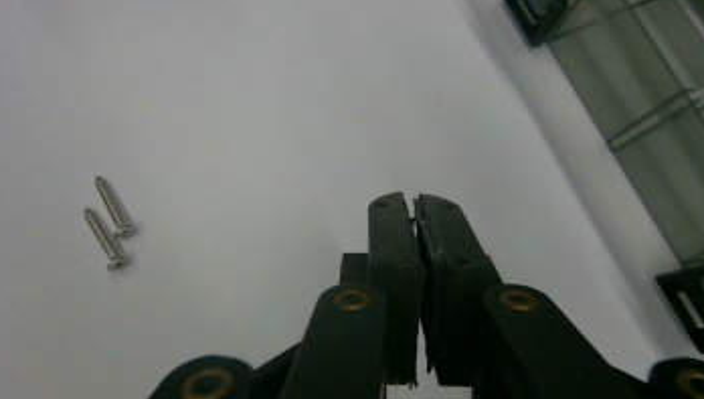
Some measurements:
the spot at pixel (437, 77)/the spot at pixel (652, 94) closer to camera: the spot at pixel (652, 94)
farther of the spot at pixel (573, 260) and the spot at pixel (480, 341): the spot at pixel (573, 260)
estimated depth of the spot at pixel (650, 80): 12 cm
